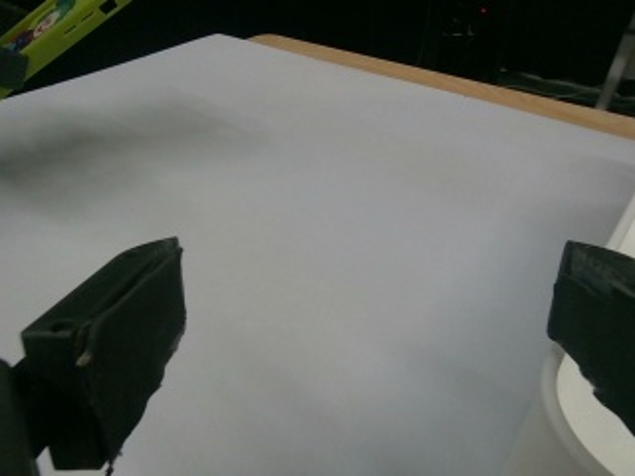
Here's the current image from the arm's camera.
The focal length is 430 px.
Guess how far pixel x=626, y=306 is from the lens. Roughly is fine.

Its depth is about 70 mm.

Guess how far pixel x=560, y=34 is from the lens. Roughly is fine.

Its depth is about 1751 mm.

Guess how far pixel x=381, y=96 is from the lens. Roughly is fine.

Its depth is about 445 mm.

